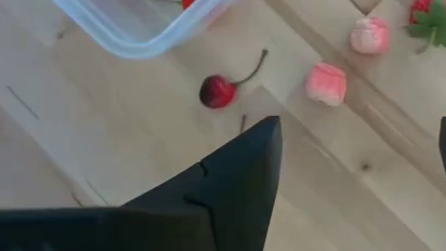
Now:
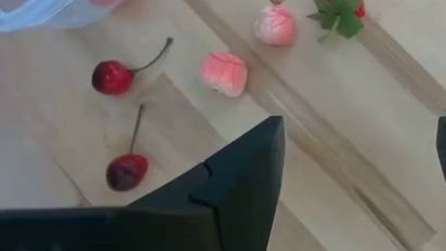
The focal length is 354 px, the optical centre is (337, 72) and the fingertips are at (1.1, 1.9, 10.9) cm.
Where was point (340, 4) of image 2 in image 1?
[439, 17]
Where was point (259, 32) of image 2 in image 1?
[357, 44]
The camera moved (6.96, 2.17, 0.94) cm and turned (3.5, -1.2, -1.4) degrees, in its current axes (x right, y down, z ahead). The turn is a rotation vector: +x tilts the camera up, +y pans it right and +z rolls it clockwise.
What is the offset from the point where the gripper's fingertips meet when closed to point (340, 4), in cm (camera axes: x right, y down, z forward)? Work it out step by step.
Match in image 1: (439, 17)
Lens distortion: small
Without the rotation = (439, 17) rotated by (-3.5, 1.2, 1.4) degrees = (447, 41)
Disparity in x = 447 - 340 = 107 px
Pixels from centre = 447 - 337 = 110 px
Depth = (focal length * move right - pixels from centre * move ahead) / disparity = (354 * 6.96 - 110 * 0.94) / 107 = (2463.84 - 103.4) / 107 = 2360.44 / 107 = 22.1 cm
Right of the camera = (x - centre x) * depth / focal length = (340 - 337) * 22.1 / 354 = 0.2 cm
Down from the camera = (y - centre y) * depth / focal length = (4 - 72) * 22.1 / 354 = -4.2 cm
Offset = (right, down, depth) - fingertips = (0.2, -4.2, 22.1) - (1.1, 1.9, 10.9) = (-0.9, -6.1, 11.2) cm
Between the fingers? no
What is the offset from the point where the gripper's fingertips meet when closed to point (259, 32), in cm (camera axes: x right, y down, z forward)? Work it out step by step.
Match in image 1: (357, 44)
Lens distortion: small
Without the rotation = (357, 44) rotated by (-3.5, 1.2, 1.4) degrees = (365, 66)
Disparity in x = 365 - 259 = 106 px
Pixels from centre = 365 - 337 = 28 px
Depth = (focal length * move right - pixels from centre * move ahead) / disparity = (354 * 6.96 - 28 * 0.94) / 106 = (2463.84 - 26.32) / 106 = 2437.52 / 106 = 23.0 cm
Right of the camera = (x - centre x) * depth / focal length = (259 - 337) * 23.0 / 354 = -5.1 cm
Down from the camera = (y - centre y) * depth / focal length = (32 - 72) * 23.0 / 354 = -2.6 cm
Offset = (right, down, depth) - fingertips = (-5.1, -2.6, 23.0) - (1.1, 1.9, 10.9) = (-6.2, -4.5, 12.1) cm
Between the fingers? no
